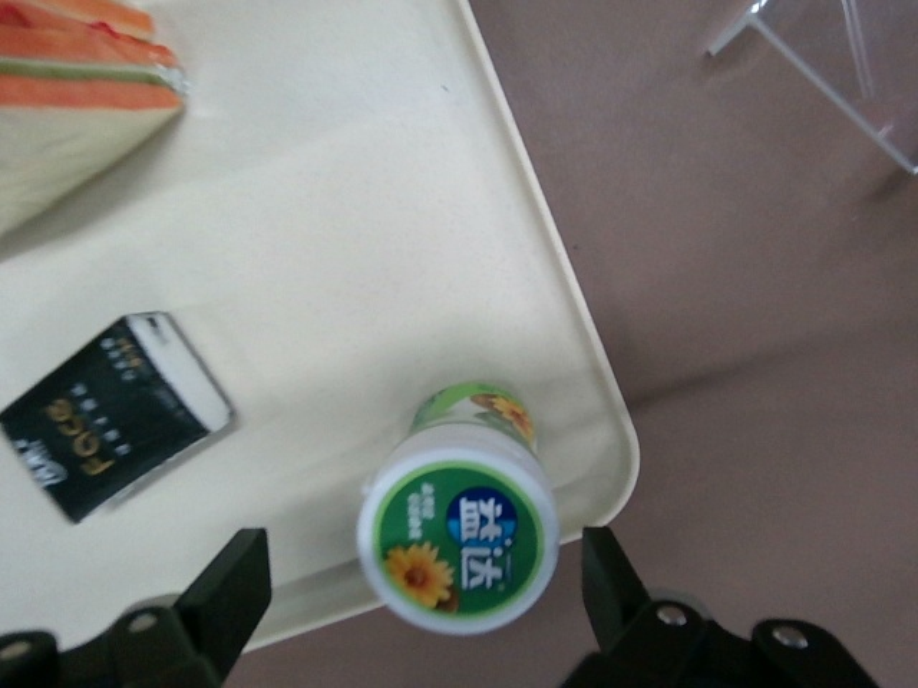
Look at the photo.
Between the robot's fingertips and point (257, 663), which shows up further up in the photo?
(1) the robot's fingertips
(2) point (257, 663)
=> (1) the robot's fingertips
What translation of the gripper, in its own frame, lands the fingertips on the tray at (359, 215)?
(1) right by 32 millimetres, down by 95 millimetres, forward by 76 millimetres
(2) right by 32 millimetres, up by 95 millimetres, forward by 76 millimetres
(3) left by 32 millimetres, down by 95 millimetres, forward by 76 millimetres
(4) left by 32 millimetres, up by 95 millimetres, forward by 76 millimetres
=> (4) left by 32 millimetres, up by 95 millimetres, forward by 76 millimetres
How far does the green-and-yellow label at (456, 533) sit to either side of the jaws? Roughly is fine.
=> right by 8 millimetres
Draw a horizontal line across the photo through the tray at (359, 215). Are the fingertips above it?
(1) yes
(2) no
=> (2) no
